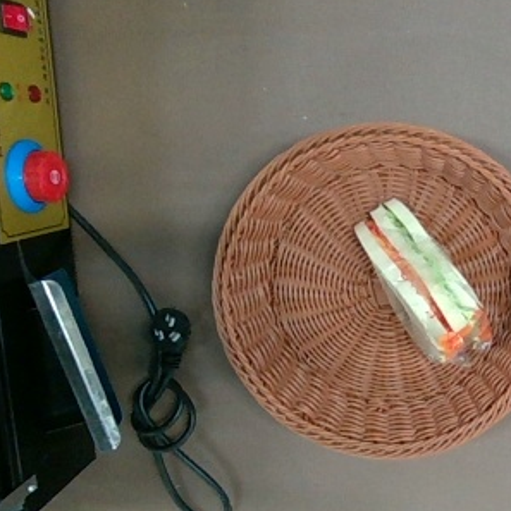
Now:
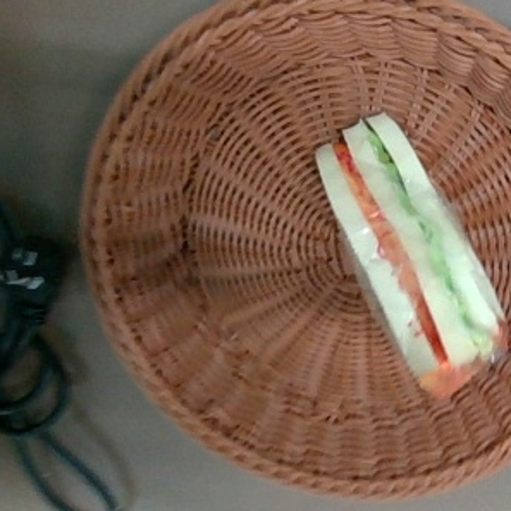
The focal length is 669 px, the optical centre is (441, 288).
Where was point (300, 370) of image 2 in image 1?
[355, 376]
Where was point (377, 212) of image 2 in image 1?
[397, 255]
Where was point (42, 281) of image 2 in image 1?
[179, 336]
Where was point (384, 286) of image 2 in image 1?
[408, 294]
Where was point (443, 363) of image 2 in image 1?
[449, 333]
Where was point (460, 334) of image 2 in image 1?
[456, 313]
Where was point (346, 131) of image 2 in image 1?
[372, 212]
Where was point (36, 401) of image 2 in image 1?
[173, 425]
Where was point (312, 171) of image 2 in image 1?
[353, 239]
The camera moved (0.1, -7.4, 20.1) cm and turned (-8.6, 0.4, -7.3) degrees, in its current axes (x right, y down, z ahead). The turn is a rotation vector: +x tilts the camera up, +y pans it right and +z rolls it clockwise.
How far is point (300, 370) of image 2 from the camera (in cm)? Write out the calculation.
Match in image 1: (355, 376)
Lens distortion: small
Without the rotation = (355, 376) rotated by (8.6, -0.4, 7.3) degrees = (347, 264)
Parallax in y = 264 - 370 = -106 px
Pixels from centre = 264 - 288 = -24 px
Depth = (focal length * move down - pixels from centre * move ahead) / parallax = (669 * (-7.4) - (-24) * 20.1) / (-106) = (-4950.6 - (-482.4)) / (-106) = -4468.2 / (-106) = 42.2 cm
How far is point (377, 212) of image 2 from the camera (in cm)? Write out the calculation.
Match in image 1: (397, 255)
Lens distortion: small
Without the rotation = (397, 255) rotated by (8.6, -0.4, 7.3) degrees = (403, 147)
Parallax in y = 147 - 212 = -65 px
Pixels from centre = 147 - 288 = -141 px
Depth = (focal length * move down - pixels from centre * move ahead) / parallax = (669 * (-7.4) - (-141) * 20.1) / (-65) = (-4950.6 - (-2834.1)) / (-65) = -2116.5 / (-65) = 32.6 cm
